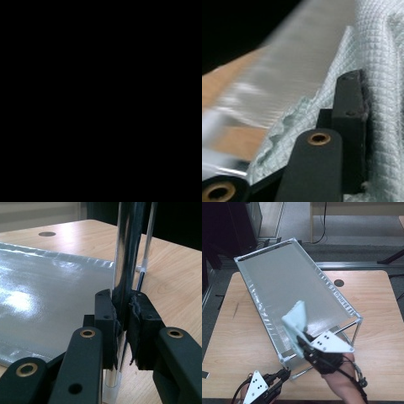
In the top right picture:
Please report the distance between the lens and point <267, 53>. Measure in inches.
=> 20.0 inches.
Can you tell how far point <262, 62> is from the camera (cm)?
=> 49.2 centimetres.
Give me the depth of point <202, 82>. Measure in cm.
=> 47.6 centimetres.
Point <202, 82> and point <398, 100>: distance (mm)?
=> 434 millimetres.
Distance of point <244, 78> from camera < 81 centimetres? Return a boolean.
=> True
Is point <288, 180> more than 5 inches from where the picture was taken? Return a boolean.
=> False
